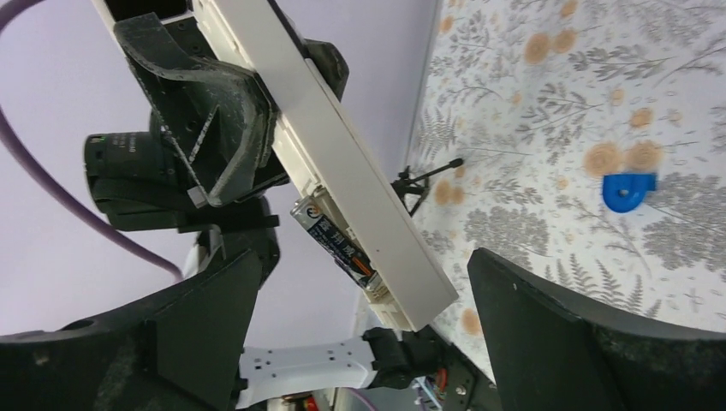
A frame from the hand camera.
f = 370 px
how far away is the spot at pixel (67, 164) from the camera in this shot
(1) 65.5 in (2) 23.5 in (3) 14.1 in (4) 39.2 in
2
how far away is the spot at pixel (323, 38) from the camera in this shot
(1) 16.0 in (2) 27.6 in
2
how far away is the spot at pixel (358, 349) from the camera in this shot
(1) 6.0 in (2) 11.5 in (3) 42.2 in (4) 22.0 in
4
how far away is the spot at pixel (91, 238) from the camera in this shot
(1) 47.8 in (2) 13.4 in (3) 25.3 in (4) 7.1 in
3
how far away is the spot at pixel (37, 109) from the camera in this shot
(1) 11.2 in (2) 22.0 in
2
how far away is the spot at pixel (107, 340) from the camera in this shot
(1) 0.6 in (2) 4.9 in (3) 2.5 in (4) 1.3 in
3
